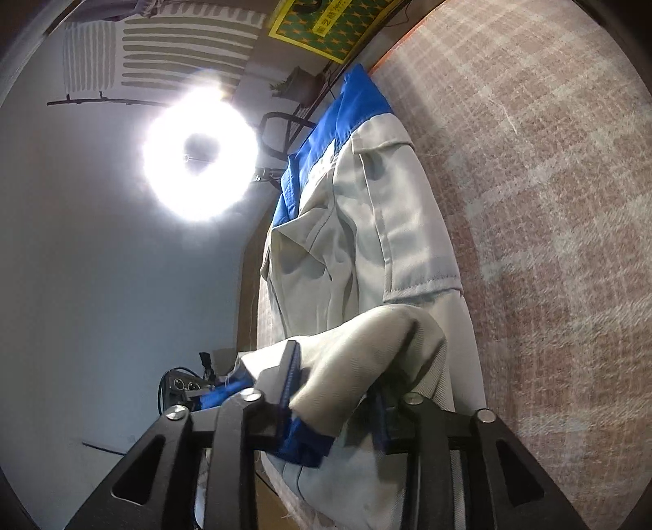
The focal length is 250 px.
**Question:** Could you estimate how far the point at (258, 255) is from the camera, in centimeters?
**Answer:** 203.7

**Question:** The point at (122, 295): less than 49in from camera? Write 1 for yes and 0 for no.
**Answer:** 0

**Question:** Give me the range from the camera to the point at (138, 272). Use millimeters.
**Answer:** 1976

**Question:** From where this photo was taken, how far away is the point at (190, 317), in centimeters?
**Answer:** 223.6

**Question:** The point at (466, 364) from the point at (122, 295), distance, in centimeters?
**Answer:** 269.8

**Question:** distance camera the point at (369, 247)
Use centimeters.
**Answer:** 18.0

